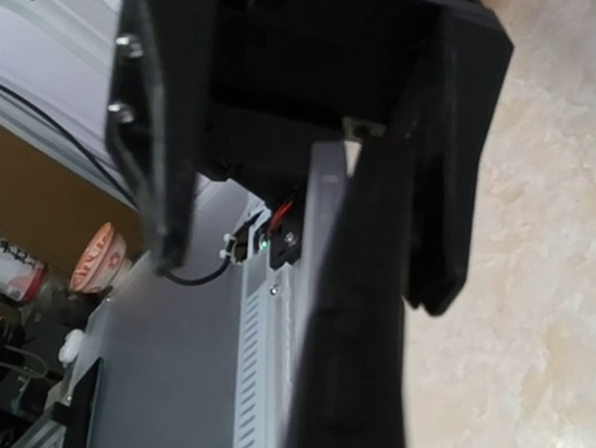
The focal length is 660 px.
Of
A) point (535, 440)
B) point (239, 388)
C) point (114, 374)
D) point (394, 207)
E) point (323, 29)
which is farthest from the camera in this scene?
point (114, 374)

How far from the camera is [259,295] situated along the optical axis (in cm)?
58.2

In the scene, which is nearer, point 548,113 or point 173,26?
point 173,26

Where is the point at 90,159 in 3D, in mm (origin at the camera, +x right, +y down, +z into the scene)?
(-261, -82, 814)

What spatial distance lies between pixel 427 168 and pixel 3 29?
29.33 inches

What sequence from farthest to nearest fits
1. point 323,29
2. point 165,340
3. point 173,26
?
point 165,340 → point 323,29 → point 173,26

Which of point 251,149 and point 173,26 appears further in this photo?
point 251,149

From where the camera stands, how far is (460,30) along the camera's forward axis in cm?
16.4

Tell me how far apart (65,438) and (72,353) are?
0.204 meters

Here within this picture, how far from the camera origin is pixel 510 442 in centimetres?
29.3

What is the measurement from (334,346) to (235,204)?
694 millimetres

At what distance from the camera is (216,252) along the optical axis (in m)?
0.726

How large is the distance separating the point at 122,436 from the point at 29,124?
0.415m

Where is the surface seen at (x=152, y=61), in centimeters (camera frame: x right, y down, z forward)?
(-3.1, -3.4, 13.7)

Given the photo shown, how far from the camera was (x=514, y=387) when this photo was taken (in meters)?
0.309

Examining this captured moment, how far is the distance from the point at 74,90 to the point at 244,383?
1.556 feet

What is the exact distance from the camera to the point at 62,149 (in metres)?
0.835

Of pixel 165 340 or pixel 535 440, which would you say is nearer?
pixel 535 440

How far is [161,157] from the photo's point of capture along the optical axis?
0.424 ft

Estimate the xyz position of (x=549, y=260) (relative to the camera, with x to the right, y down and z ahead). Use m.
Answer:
(0.133, 0.019, 0.335)

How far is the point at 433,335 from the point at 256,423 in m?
0.164

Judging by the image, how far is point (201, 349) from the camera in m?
0.617

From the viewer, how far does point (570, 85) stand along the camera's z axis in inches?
15.63
